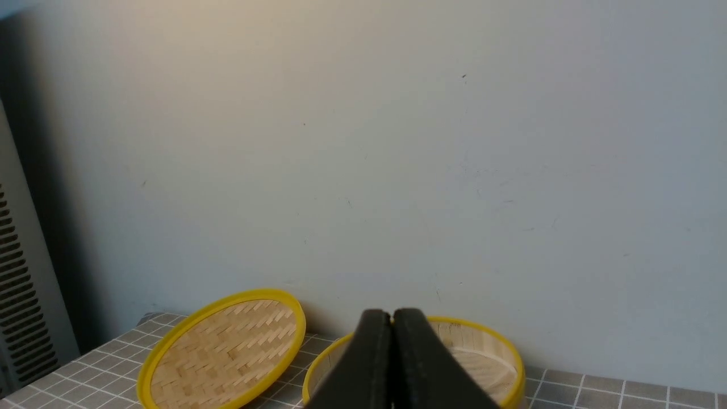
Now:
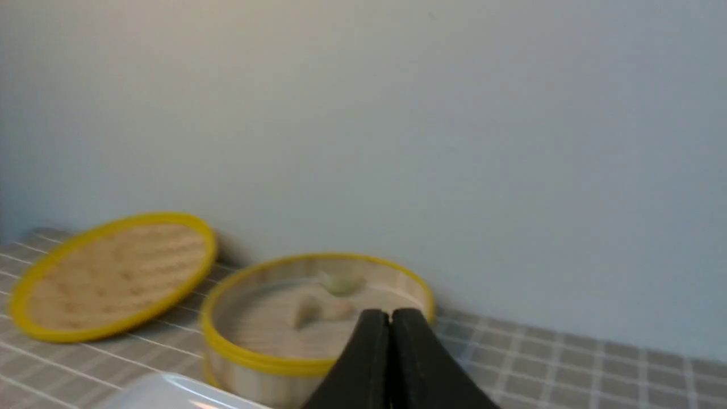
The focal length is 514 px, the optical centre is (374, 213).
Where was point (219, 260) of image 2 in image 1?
[309, 332]
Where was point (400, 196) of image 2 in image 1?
[476, 257]
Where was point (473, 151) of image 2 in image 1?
[542, 207]
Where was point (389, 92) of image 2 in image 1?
[452, 160]
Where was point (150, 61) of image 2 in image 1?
[237, 158]
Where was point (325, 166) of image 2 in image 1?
[400, 235]
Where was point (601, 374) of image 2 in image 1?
out of view
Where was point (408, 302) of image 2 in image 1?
[497, 364]
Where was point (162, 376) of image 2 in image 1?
out of view
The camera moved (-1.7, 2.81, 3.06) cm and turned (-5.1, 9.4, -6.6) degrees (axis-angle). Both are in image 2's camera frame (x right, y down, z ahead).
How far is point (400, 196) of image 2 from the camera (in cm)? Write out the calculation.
Same point in image 1: (476, 257)
Lens distortion: small
With the camera's turn undone = (476, 257) rotated by (5.1, -9.4, 6.6) degrees = (387, 217)
Disparity in y = 217 - 196 = 21 px
Pixels from centre = 217 - 213 = 4 px
Depth = (focal length * move down - pixels from centre * move ahead) / disparity = (514 * 2.81 - 4 * 3.06) / 21 = (1444.34 - 12.24) / 21 = 1432.1 / 21 = 68.2 cm
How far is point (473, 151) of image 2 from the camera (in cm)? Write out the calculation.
Same point in image 1: (542, 207)
Lens distortion: small
With the camera's turn undone = (542, 207) rotated by (5.1, -9.4, 6.6) degrees = (455, 176)
Disparity in y = 176 - 151 = 25 px
Pixels from centre = 176 - 213 = -37 px
Depth = (focal length * move down - pixels from centre * move ahead) / disparity = (514 * 2.81 - (-37) * 3.06) / 25 = (1444.34 - (-113.22)) / 25 = 1557.56 / 25 = 62.3 cm
